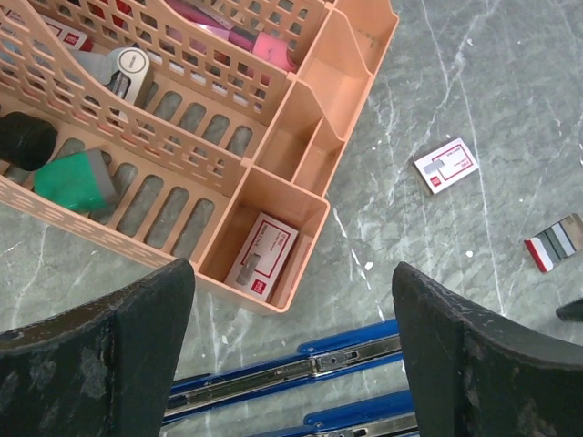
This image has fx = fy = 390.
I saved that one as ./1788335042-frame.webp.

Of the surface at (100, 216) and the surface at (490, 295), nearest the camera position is the surface at (100, 216).
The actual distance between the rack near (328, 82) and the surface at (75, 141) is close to 23.1 cm.
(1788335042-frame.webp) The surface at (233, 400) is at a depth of 29.0 cm.
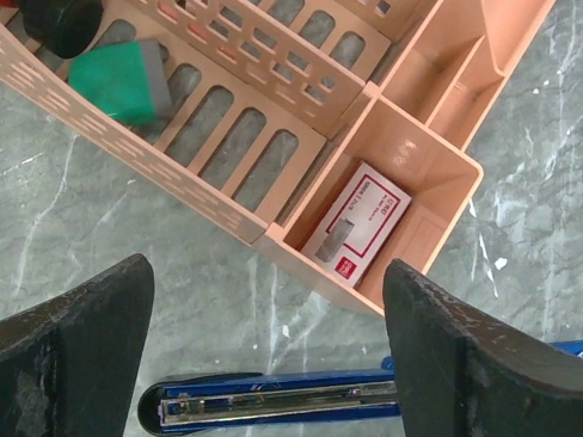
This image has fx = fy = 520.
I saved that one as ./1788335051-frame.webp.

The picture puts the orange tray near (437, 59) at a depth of 31.5 cm.
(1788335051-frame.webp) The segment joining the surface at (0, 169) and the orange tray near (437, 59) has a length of 26.6 cm.
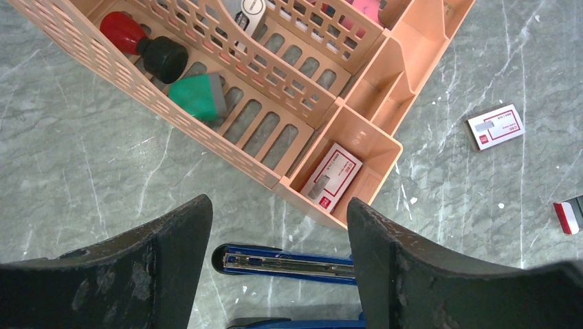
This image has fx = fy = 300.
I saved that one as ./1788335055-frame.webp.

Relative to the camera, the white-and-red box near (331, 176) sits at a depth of 30.6 cm.
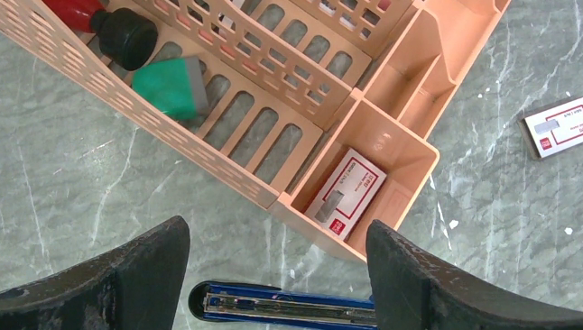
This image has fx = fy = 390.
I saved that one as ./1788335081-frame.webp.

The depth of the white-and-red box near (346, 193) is 30.5 cm.
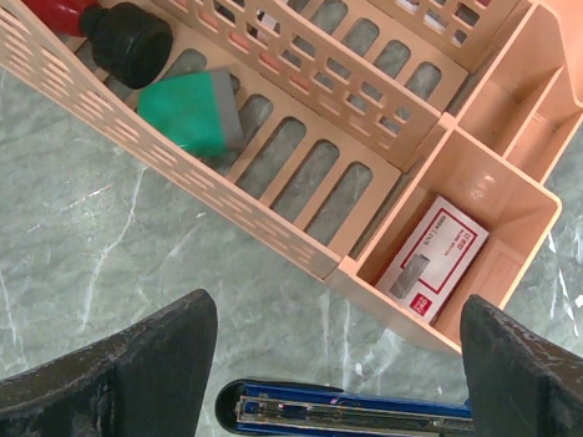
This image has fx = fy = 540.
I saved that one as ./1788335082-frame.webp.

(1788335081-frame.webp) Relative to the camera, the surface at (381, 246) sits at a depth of 12.1 cm.
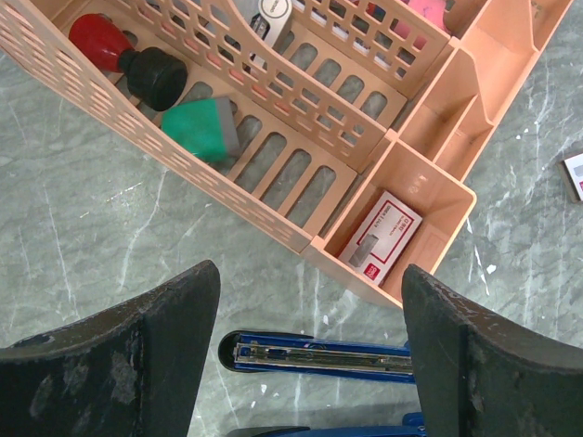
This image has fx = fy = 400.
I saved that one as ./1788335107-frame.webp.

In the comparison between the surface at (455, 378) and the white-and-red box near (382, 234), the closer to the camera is the surface at (455, 378).
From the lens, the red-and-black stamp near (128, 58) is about 29.1 cm away.
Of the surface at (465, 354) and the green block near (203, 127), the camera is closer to the surface at (465, 354).
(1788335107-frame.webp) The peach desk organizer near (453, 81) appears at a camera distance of 28.0 cm.
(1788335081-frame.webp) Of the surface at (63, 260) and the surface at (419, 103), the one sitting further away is the surface at (419, 103).
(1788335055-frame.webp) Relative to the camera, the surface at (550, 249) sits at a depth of 34.9 cm.
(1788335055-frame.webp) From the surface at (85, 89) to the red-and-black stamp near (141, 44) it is 8.0 cm.
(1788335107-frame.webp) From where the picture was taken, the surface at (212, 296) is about 14.2 cm away.
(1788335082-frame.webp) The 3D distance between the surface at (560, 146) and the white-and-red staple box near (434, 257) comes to 9.5 cm.
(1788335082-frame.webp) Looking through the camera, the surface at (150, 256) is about 31.1 cm away.
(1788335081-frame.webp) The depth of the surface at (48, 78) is 30.5 cm.
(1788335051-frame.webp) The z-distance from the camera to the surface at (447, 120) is 32.0 cm.
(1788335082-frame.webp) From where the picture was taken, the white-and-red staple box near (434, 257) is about 29.7 cm away.
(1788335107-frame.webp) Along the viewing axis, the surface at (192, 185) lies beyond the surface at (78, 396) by 24.8 cm.
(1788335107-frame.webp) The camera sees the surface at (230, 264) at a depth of 30.8 cm.
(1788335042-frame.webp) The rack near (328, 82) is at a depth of 37.9 cm.
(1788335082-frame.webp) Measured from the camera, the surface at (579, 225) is 32.0 cm away.
